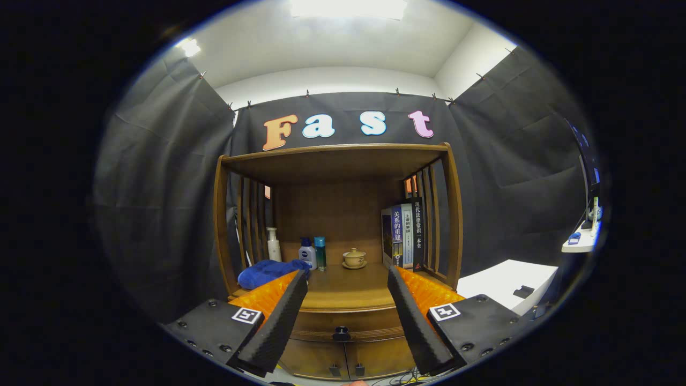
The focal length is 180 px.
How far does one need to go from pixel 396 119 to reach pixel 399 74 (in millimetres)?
960

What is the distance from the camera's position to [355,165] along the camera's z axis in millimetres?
472

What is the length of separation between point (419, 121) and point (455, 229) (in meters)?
1.363

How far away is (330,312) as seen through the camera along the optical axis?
0.290 metres

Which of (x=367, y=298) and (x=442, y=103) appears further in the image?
(x=442, y=103)

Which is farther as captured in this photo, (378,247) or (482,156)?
(482,156)

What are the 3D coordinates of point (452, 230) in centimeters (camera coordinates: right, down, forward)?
(23.7, 7.8, 34.2)

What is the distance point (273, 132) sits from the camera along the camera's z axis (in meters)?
1.294

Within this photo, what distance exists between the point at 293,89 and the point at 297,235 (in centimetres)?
169.0

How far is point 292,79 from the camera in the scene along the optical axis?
1.430m

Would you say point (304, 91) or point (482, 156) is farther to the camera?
point (304, 91)

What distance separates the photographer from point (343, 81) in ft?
4.711

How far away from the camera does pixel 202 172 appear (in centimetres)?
82.3

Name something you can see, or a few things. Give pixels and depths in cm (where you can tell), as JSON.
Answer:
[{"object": "white pump bottle", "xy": [274, 245], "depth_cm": 56.4}, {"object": "dark round knob", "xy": [341, 333]}, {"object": "lidded tea bowl", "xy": [355, 258], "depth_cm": 56.8}, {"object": "blue cloth", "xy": [270, 272], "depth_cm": 39.4}]

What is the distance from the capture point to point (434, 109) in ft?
4.387

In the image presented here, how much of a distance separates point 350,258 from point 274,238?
280mm

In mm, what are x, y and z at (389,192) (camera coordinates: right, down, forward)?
(168, -34, 689)

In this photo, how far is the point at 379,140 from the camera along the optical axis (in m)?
1.286
